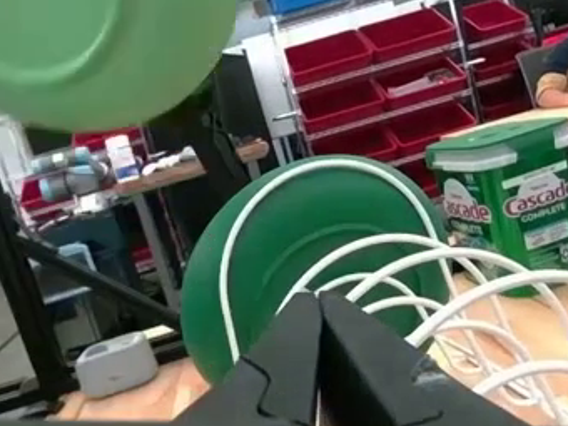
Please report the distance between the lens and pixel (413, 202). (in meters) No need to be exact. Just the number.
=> 0.44
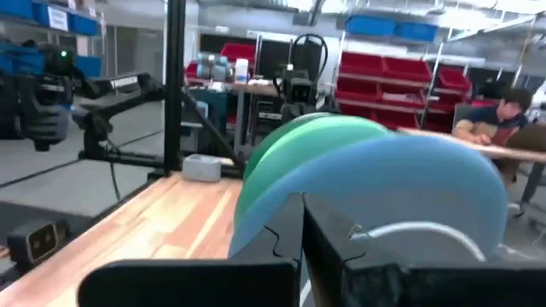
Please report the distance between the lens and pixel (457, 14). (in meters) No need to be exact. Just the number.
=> 4.11
